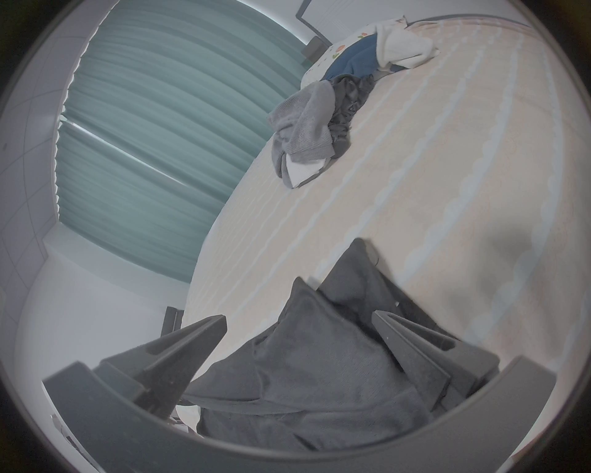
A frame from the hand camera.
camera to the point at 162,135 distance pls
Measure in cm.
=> 104.9cm
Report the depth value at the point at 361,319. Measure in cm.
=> 13.2cm
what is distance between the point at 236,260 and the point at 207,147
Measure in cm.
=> 134.0cm
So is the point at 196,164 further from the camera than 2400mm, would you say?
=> Nope
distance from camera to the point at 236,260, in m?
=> 0.487m
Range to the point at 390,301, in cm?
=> 11.4cm
